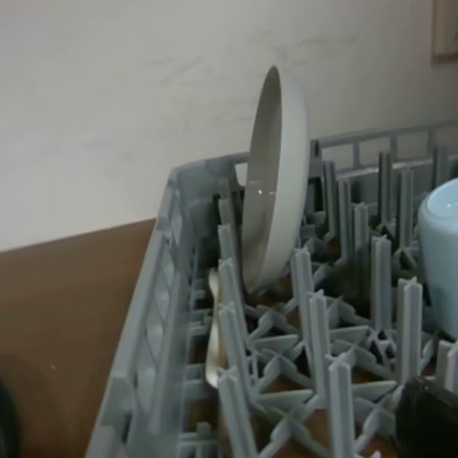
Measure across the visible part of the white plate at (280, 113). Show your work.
Real span: about 15.1 cm
Opposite edges: (265, 287), (288, 76)
Apparent span = sqrt((288 - 265)^2 + (287 - 76)^2) = 212 px
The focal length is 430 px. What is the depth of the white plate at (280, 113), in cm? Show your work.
Distance from the camera = focal length * real span / apparent span = 430 * 15.1 / 212 = 30.6 cm
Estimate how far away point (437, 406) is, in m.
0.080
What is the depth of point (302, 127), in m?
0.284
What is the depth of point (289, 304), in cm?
37.0
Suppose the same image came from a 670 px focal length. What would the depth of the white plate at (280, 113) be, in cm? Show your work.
Distance from the camera = focal length * real span / apparent span = 670 * 15.1 / 212 = 47.7 cm
